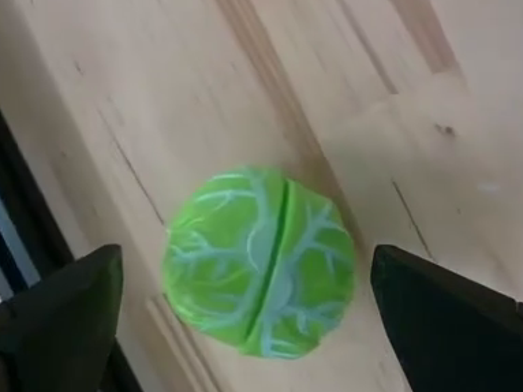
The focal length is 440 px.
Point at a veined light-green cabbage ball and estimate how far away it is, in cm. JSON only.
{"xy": [258, 261], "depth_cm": 10.6}
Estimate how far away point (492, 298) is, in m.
0.077
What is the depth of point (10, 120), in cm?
16.0
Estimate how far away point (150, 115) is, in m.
0.147
